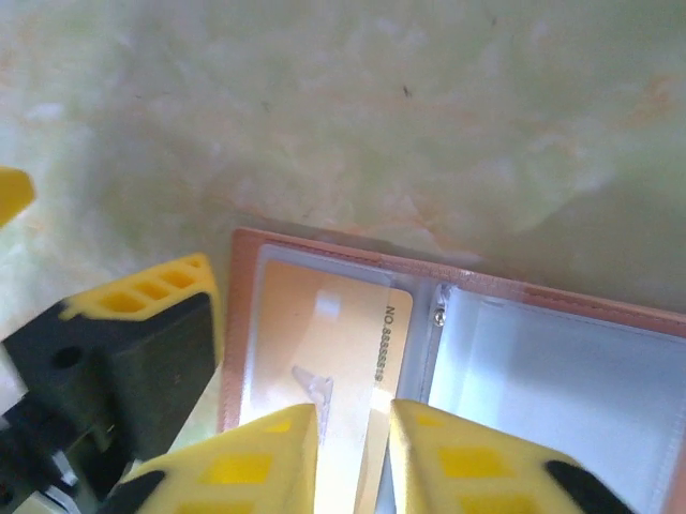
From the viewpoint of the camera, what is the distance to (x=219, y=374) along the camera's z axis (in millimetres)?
175

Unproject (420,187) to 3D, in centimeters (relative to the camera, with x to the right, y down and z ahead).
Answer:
(2.4, -2.2, 13.2)

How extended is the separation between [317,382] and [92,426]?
7.0cm

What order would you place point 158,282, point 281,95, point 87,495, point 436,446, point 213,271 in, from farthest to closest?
point 213,271
point 281,95
point 158,282
point 87,495
point 436,446

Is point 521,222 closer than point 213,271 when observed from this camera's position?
Yes

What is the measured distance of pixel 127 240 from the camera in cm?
19.0

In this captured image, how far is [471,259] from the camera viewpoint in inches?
5.04

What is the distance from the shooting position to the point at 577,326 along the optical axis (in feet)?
0.371

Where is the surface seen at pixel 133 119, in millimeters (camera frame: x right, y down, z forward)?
(-93, -61, 181)

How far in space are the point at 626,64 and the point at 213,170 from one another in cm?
13.9

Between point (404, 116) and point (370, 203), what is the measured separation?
0.098 ft

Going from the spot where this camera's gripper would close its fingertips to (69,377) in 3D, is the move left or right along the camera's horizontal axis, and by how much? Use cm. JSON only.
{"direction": "left", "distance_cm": 6.3}

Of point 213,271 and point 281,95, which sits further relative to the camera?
point 213,271

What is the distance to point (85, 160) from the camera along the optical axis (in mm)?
197

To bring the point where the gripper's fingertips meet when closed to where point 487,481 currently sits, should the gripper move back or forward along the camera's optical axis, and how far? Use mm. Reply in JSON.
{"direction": "back", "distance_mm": 33}

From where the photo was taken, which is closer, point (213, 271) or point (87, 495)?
point (87, 495)

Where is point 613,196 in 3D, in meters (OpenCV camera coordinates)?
(0.072, -0.016, 0.111)

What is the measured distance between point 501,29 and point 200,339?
128 mm

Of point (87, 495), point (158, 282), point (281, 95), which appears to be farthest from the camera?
point (281, 95)

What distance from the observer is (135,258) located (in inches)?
7.44

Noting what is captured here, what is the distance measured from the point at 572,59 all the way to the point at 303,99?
0.084 m

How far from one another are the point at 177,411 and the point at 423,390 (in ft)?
0.257

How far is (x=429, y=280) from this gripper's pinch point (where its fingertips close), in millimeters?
54

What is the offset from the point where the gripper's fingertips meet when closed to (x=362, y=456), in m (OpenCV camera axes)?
(0.004, 0.032, 0.049)

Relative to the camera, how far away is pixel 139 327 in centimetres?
10.5

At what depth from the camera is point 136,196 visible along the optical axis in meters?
0.185

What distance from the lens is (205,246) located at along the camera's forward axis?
0.562ft
